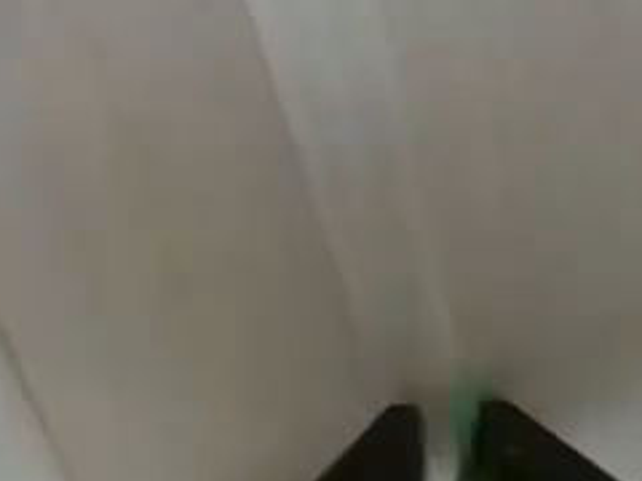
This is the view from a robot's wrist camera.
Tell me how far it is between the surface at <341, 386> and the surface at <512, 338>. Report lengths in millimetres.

22 mm

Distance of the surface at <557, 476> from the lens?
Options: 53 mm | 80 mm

80 mm

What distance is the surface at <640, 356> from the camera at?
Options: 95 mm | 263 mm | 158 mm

95 mm

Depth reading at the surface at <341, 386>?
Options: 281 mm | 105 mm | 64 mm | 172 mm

105 mm

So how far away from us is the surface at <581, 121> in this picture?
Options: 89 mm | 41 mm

89 mm

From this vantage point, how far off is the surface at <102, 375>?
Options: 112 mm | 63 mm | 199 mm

112 mm

